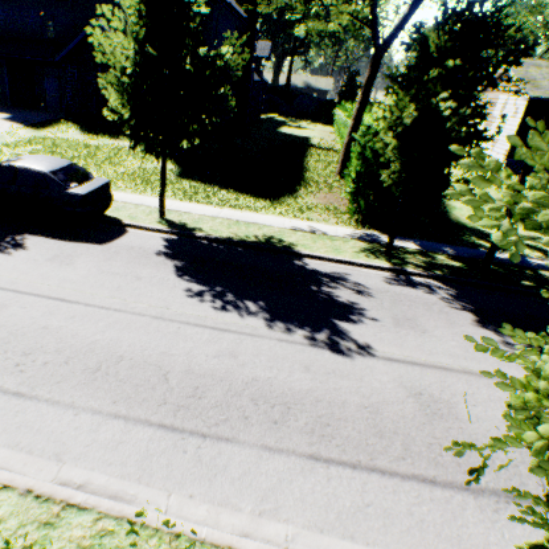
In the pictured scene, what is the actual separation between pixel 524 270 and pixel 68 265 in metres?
12.8

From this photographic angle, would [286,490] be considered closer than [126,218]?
Yes

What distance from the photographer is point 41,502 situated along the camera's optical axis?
4023 millimetres

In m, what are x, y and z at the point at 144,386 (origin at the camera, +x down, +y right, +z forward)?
(1.70, -1.96, 6.09)

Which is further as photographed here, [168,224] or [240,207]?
[240,207]

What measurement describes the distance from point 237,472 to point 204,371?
6.58ft

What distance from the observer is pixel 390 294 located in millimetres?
10787

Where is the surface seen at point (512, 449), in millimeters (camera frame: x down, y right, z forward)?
(2480, 3297, 6362)

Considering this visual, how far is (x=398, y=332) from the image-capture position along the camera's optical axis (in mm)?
9015

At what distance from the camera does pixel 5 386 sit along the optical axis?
5541 millimetres

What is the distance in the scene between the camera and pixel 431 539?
4767 millimetres

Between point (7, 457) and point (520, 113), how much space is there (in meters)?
31.4

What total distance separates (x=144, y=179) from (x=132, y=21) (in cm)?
774

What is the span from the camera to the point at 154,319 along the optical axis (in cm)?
788

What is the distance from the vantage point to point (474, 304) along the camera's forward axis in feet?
36.0

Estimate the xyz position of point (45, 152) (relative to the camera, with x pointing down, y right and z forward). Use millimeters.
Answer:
(-5731, -10808, 18976)

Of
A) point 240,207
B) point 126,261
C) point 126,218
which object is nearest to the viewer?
point 126,261

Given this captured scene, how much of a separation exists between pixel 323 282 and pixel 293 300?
1522 millimetres

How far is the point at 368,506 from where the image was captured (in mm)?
4988

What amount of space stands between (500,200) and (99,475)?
20.8 m

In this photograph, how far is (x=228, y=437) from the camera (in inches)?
217

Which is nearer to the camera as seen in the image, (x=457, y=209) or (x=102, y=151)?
(x=457, y=209)

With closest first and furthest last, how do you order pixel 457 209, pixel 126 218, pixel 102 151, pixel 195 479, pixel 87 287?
pixel 195 479
pixel 87 287
pixel 126 218
pixel 457 209
pixel 102 151
